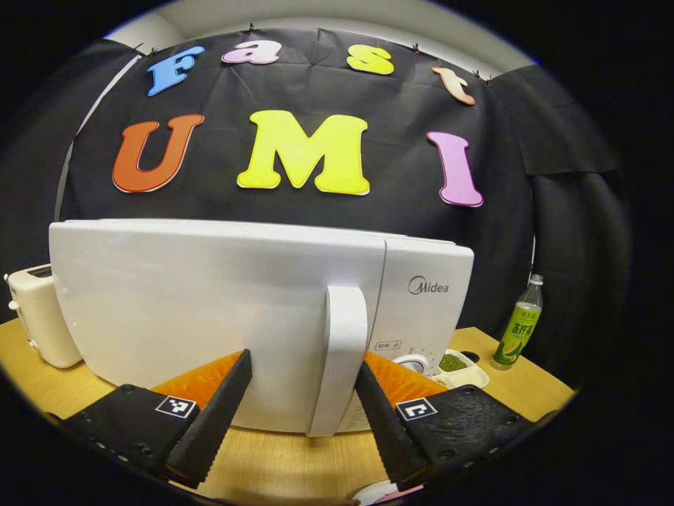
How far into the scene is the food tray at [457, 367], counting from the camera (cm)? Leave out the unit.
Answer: 31
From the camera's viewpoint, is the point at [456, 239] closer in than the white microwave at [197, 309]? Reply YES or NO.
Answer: NO.
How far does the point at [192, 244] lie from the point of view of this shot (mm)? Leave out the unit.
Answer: 109
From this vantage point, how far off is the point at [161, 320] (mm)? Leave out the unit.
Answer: 108
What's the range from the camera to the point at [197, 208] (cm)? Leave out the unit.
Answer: 48
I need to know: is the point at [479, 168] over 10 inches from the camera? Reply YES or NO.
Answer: YES.
